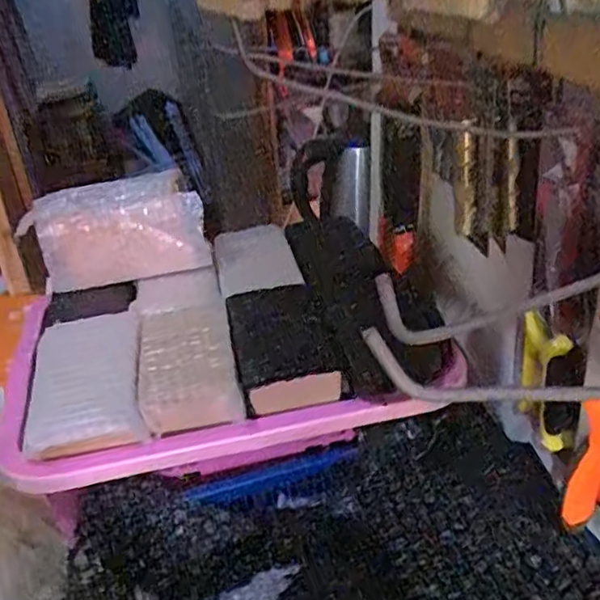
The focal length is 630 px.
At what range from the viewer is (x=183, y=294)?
24.84 inches

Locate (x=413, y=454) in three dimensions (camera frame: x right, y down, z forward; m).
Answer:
(0.096, 0.130, 0.531)

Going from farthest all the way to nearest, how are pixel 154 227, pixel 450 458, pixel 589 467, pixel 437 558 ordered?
pixel 154 227 → pixel 450 458 → pixel 437 558 → pixel 589 467

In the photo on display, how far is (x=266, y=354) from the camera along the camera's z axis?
0.532 metres

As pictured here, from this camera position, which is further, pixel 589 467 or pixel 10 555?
pixel 10 555

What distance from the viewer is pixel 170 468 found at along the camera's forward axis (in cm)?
51.9

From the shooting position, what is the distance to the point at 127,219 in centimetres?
63.1

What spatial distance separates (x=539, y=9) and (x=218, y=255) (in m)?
0.384

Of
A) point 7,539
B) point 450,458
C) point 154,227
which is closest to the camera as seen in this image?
point 450,458

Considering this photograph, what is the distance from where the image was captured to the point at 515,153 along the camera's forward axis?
472mm

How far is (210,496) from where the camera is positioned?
531 millimetres

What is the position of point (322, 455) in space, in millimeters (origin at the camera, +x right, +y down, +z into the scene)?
(20, 138, 555)

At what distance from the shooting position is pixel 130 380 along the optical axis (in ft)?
1.723

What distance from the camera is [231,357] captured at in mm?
540

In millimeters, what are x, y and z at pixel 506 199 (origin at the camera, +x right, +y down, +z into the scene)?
(163, -79, 496)

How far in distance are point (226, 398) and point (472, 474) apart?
203mm

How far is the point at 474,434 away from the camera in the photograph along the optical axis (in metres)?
0.513

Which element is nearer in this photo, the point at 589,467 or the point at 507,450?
the point at 589,467

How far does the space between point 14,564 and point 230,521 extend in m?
0.453

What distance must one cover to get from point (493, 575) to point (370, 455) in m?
0.151

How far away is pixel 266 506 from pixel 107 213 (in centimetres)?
33.0

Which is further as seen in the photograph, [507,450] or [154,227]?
[154,227]
